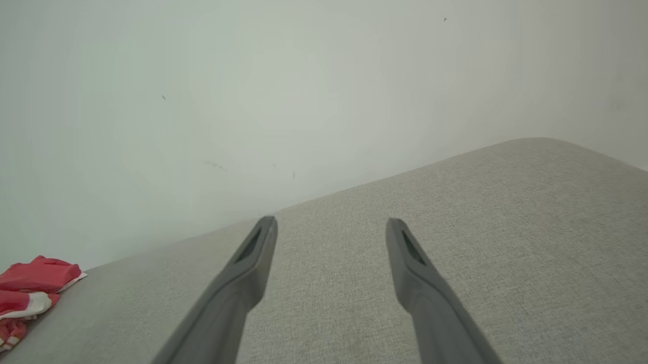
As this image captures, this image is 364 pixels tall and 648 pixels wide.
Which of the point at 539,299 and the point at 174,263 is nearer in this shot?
the point at 539,299

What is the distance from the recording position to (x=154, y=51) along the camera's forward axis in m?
0.531

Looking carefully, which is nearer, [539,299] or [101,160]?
[539,299]

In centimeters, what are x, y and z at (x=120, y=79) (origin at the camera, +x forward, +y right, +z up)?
(55.3, -39.9, 20.2)

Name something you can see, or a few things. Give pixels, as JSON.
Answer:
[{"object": "garment", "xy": [15, 299]}]

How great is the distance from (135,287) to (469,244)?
423mm

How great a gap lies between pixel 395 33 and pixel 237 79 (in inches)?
12.29

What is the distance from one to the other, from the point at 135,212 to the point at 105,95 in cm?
27.7

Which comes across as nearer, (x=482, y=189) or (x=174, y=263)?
(x=482, y=189)

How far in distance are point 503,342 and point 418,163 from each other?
0.482m

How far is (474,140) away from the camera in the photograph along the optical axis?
0.604m

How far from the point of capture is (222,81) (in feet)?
1.820

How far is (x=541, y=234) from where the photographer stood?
24.2 centimetres

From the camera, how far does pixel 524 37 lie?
0.515 meters

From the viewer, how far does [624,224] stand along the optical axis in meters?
0.225

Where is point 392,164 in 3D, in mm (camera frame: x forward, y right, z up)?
(630, 154, 39)

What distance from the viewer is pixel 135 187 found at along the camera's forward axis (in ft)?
2.155

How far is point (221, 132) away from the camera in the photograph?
23.60 inches
